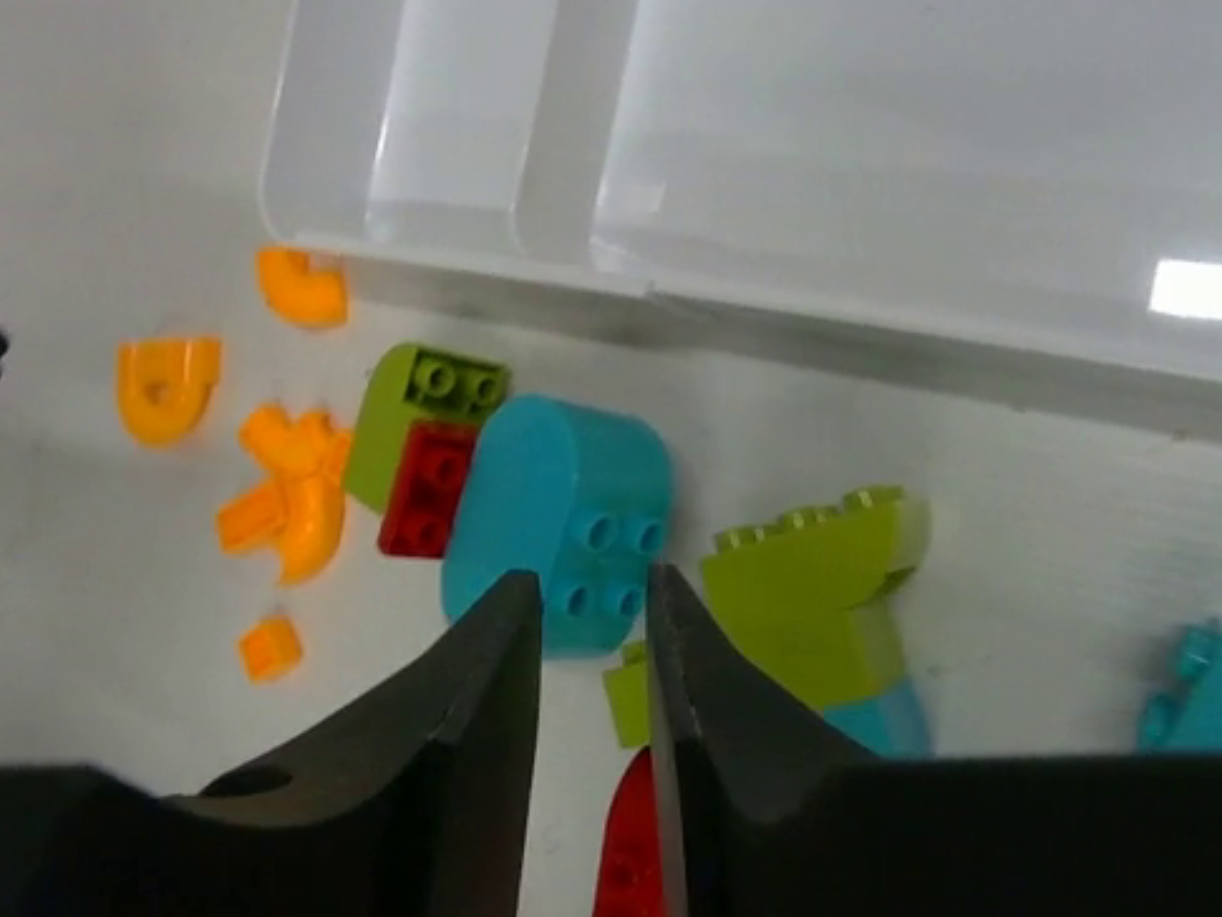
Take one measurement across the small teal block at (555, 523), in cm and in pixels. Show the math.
Actual size ≈ 4.7 cm
Opposite edges: (462, 496), (655, 553)
Size in pixels = √((655 - 462)² + (553 - 496)²) = 201 px
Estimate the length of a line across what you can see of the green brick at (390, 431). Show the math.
Actual size ≈ 4.9 cm
Opposite edges: (343, 479), (466, 356)
Size in pixels = √((466 - 343)² + (479 - 356)²) = 174 px
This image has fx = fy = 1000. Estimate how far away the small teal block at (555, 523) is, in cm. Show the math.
Depth = focal length × actual size / size in pixels = 1000 × 4.7 / 201 = 23.4 cm
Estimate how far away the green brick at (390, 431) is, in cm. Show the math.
Depth = focal length × actual size / size in pixels = 1000 × 4.9 / 174 = 28.2 cm
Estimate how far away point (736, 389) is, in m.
0.256
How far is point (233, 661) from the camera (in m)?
0.345
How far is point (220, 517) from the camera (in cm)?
33.8
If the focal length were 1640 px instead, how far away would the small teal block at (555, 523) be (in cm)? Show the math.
Depth = focal length × actual size / size in pixels = 1640 × 4.7 / 201 = 38.3 cm
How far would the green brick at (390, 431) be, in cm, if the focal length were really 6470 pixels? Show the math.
Depth = focal length × actual size / size in pixels = 6470 × 4.9 / 174 = 182.2 cm
